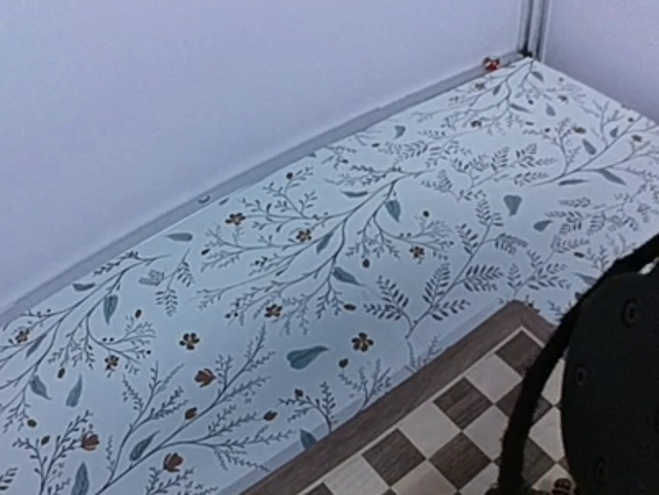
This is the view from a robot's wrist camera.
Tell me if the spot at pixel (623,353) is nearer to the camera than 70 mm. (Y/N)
N
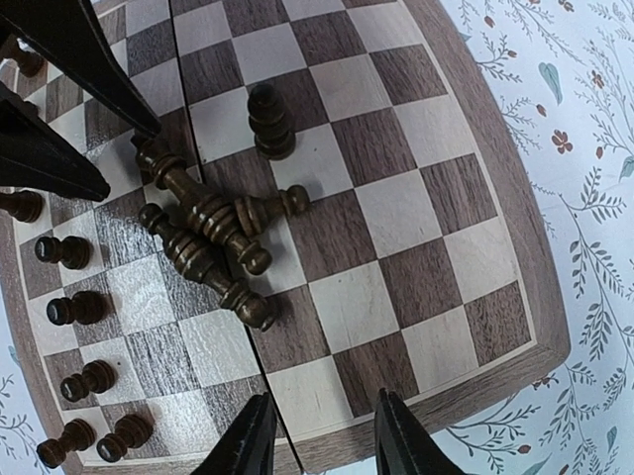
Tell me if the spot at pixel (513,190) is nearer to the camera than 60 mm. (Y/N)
N
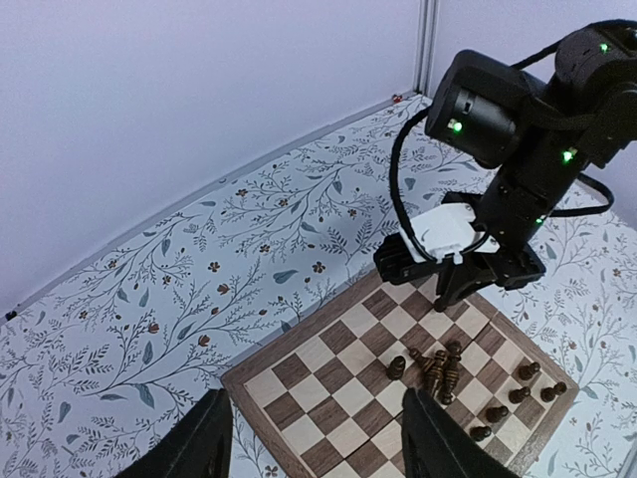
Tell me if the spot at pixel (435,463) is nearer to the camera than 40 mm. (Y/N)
N
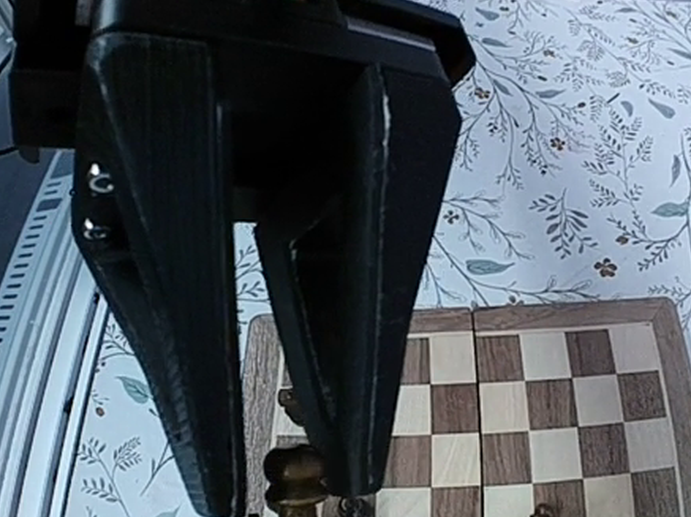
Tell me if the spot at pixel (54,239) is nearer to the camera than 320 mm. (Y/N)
N
